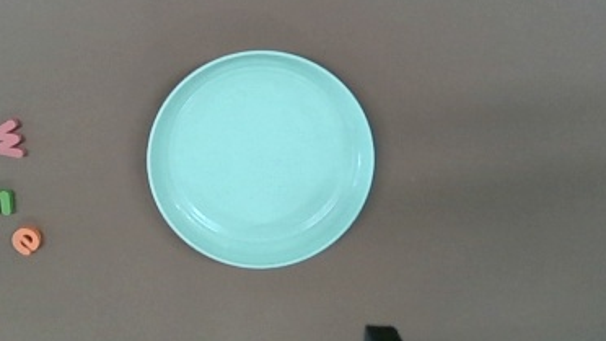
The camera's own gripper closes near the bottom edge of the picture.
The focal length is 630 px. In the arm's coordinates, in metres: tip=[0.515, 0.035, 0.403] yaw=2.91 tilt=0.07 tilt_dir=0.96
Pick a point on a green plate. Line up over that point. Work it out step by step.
Green plate: at (261, 160)
Going straight down, the gripper lands at: (220, 94)
Offset right in the picture ≈ 0.036 m
Offset up in the picture ≈ -0.061 m
Picture right, in the arm's axes = (cos(yaw), sin(yaw)) = (cos(2.91), sin(2.91)) = (-0.973, 0.230)
Picture up, in the arm's axes = (-sin(yaw), cos(yaw)) = (-0.230, -0.973)
Move = offset right · picture right + offset up · picture up = 0.036 · (-0.973, 0.230) + (-0.061) · (-0.230, -0.973) = (-0.021, 0.068) m
Goal = tip + move = (0.515, 0.035) + (-0.021, 0.068) = (0.494, 0.103) m
Length of the move = √((-0.021)² + 0.068²) = 0.071 m
Already lined up (within 0.02 m)? 0.071 ≥ 0.02, so no
